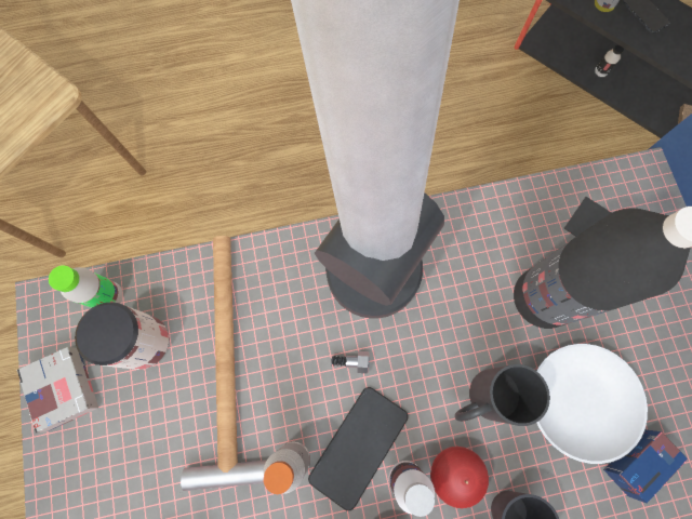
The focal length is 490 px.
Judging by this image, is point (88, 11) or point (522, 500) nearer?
point (522, 500)

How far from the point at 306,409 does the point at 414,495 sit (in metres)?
0.20

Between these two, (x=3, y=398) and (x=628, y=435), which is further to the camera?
(x=3, y=398)

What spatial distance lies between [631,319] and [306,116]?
1355 mm

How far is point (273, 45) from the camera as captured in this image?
6.076 feet

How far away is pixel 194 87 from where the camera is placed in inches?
71.21

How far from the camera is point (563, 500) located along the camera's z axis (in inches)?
24.57

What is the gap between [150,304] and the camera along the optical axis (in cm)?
69.4

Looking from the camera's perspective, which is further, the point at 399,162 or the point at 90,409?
the point at 90,409

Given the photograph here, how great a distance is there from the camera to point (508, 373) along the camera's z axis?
2.129 ft

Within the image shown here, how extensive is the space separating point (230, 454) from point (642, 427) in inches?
20.32

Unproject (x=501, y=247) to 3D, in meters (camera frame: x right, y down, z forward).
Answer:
(0.224, -0.018, 0.712)

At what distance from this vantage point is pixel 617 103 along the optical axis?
1757 mm

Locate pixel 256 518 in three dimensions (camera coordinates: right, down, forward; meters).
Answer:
(-0.112, 0.326, 0.621)

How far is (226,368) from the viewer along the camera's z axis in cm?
64.6

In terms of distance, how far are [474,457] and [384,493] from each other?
0.13 metres

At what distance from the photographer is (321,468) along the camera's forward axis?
24.74 inches
